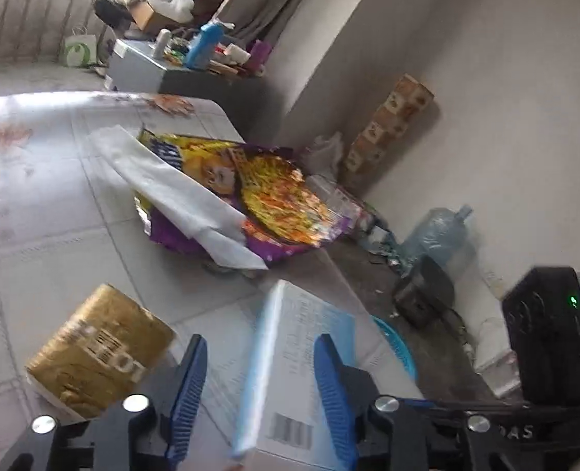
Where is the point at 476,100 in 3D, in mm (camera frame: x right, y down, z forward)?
(1010, -742, 1367)

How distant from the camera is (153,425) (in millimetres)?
63

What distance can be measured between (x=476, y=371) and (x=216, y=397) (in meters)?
1.66

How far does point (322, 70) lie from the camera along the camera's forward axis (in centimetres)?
128.0

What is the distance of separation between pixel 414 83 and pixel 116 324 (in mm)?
1602

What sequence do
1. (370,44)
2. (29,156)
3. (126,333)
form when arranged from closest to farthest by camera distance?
(126,333) < (29,156) < (370,44)

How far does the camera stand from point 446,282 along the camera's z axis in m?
1.31

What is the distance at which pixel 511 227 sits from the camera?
1.38 m

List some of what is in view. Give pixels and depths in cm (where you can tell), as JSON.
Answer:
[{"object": "white tissue", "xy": [174, 191], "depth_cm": 26.4}, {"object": "water jug", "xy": [441, 231]}, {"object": "gold packet", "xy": [101, 355], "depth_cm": 13.0}]

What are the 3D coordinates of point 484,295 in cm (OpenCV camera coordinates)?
(110.0, 30.0, 151.2)

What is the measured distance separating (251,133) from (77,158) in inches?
51.21

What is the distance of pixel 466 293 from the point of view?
157.8 cm

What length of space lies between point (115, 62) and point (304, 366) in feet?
4.10

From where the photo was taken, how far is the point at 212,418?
0.17m

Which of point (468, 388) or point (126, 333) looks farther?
point (468, 388)

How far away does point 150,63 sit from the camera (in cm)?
84.9

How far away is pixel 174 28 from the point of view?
4.068ft
